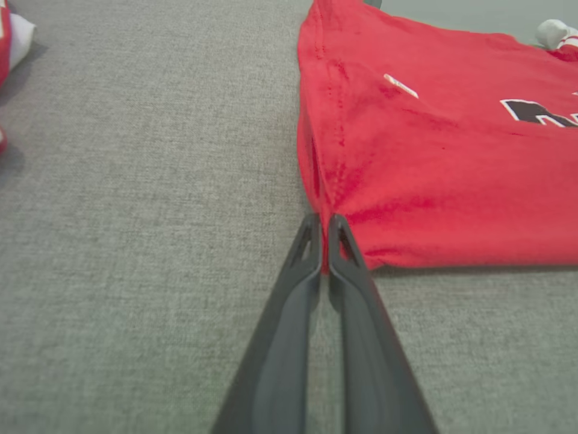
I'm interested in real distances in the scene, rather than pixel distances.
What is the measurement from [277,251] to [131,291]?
51 millimetres

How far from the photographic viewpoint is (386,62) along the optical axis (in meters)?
0.198

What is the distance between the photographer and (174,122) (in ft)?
0.486

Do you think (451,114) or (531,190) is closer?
(531,190)

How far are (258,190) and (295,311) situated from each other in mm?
70

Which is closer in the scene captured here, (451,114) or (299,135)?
(299,135)

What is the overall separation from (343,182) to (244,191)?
4.3cm

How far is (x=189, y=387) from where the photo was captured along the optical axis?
0.092m

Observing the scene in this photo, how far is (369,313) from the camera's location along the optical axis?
67 millimetres

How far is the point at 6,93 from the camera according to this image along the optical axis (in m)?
0.154

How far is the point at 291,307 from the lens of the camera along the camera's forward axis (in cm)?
6.9

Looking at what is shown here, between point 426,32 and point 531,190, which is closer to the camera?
point 531,190

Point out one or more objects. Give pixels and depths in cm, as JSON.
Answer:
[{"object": "red shirt", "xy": [472, 169], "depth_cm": 13.9}, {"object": "bench", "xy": [111, 241], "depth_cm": 11.3}]

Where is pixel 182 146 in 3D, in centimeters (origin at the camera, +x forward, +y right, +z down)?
(13.9, -4.9, -3.3)

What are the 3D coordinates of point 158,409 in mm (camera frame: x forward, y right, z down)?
(89, -38, 56)

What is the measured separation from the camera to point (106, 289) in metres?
0.104

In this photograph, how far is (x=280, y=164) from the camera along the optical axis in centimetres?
13.7

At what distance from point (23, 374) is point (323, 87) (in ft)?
0.532
